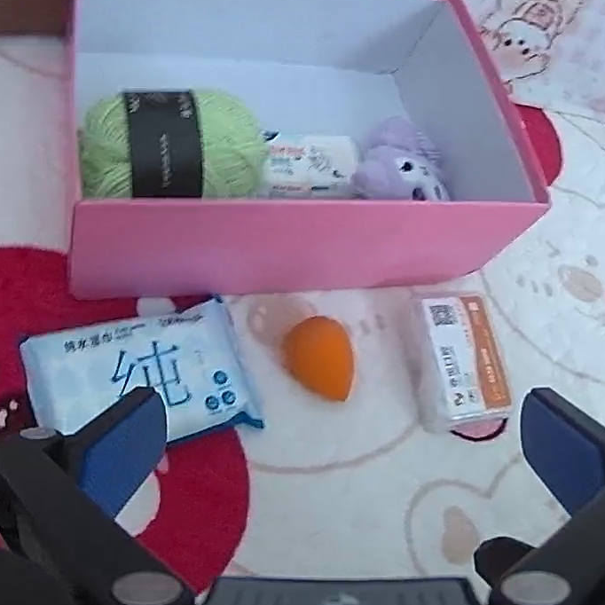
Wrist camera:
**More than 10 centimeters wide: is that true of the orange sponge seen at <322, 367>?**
no

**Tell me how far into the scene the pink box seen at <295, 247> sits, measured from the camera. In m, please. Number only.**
0.369

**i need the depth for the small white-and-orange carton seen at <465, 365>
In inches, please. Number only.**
16.4

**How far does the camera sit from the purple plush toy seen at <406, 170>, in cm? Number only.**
46.9

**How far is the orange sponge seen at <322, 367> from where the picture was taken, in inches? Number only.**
15.3

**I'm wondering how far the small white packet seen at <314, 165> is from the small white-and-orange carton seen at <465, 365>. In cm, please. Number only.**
17.1

